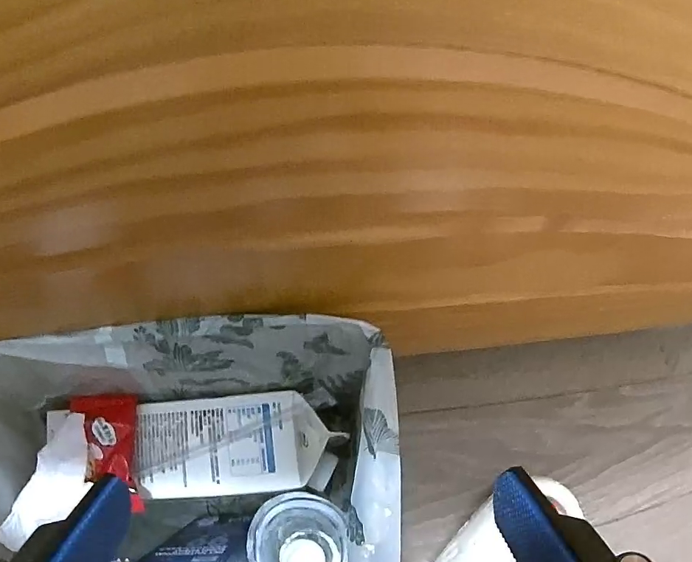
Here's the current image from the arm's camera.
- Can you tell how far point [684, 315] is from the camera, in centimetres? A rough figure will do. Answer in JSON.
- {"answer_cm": 34}
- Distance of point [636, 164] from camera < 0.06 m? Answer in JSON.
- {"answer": false}
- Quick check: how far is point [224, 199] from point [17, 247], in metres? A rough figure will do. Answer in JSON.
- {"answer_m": 0.09}
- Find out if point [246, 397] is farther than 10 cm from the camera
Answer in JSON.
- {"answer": true}
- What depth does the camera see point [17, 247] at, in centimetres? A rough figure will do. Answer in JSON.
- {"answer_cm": 14}
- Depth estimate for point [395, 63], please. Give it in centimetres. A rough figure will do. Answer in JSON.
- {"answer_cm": 11}
